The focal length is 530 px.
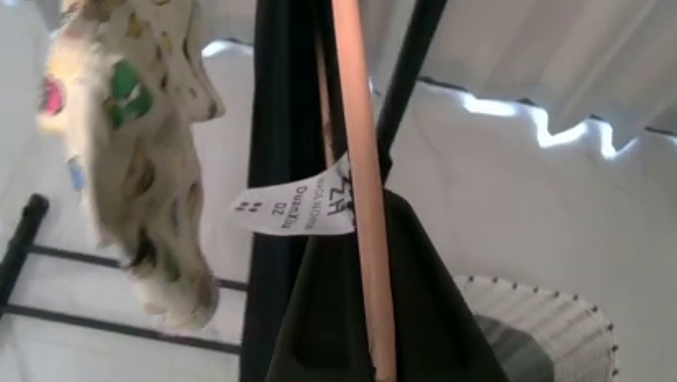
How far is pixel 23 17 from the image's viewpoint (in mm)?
1491

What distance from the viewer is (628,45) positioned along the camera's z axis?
1.235 meters

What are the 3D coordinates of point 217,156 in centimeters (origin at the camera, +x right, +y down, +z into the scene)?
(-31.5, -8.8, 137.3)

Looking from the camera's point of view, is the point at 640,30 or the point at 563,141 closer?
the point at 640,30

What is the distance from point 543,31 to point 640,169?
0.513 metres

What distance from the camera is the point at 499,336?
96.8 centimetres

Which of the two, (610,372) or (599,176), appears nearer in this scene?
(610,372)

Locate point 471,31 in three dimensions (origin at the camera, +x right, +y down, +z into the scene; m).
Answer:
(0.320, -0.384, 1.323)

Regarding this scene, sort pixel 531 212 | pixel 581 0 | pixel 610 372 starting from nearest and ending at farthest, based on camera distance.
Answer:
pixel 610 372
pixel 581 0
pixel 531 212

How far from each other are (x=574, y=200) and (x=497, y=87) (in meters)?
0.363

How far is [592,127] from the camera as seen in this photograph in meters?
1.529

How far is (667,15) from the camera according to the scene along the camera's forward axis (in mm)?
1170

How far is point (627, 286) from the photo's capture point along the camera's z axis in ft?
4.335

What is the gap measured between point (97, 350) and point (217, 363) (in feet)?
0.857

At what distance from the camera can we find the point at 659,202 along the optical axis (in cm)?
144.3

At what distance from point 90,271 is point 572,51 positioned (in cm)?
124.5

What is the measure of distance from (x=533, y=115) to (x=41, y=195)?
1.305 m

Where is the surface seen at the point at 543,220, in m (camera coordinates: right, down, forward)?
(0.525, 0.077, 1.385)

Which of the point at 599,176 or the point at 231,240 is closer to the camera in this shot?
the point at 231,240

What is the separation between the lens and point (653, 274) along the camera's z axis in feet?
4.402

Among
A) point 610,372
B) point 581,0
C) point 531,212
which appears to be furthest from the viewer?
point 531,212

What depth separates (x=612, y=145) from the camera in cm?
151.2

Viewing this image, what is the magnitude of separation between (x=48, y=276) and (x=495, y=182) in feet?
3.698
